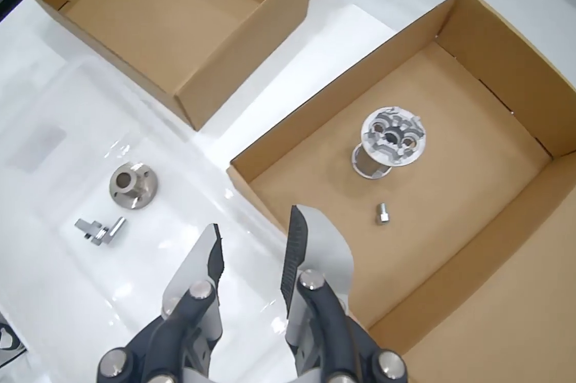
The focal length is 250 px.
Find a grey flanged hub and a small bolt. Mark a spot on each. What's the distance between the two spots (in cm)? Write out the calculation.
Grey flanged hub: at (133, 184), depth ≈ 27.1 cm
Small bolt: at (382, 213), depth ≈ 26.0 cm
Difference across the image ≈ 27.4 cm
Depth difference = 27.1 − 26.0 = 1.1 cm
Straight-line distance = √(difference across the image² + depth difference²) = √(27.4² + 1.1²) = 27.4 cm
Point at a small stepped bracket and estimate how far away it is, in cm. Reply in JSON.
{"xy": [99, 232], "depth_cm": 26.9}
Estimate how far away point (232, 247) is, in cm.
27.5
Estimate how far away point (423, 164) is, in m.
0.271
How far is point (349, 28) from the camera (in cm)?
30.9
